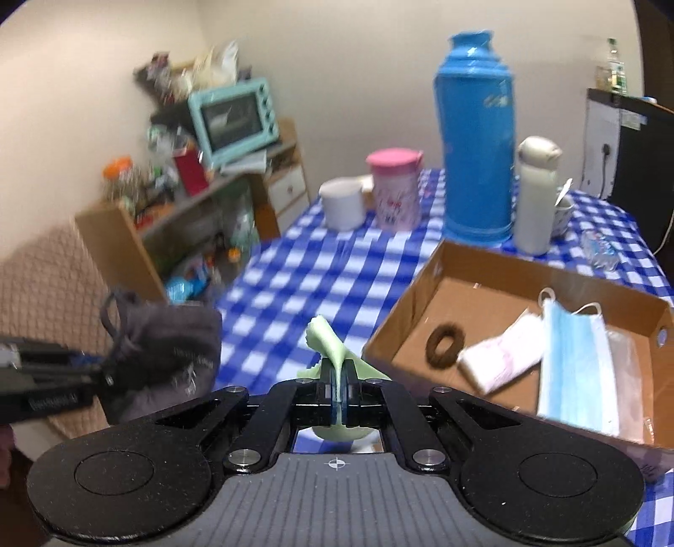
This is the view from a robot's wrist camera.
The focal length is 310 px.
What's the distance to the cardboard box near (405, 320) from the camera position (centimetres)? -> Looks like 33.6 centimetres.
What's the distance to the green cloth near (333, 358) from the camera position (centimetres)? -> Looks like 12.2 centimetres.
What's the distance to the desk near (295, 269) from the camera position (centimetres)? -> Looks like 52.0 centimetres.
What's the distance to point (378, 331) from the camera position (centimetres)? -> Looks like 28.8 centimetres.
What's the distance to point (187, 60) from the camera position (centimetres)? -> Looks like 104.4 centimetres.
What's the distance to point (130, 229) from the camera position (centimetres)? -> Looks like 65.9 centimetres.
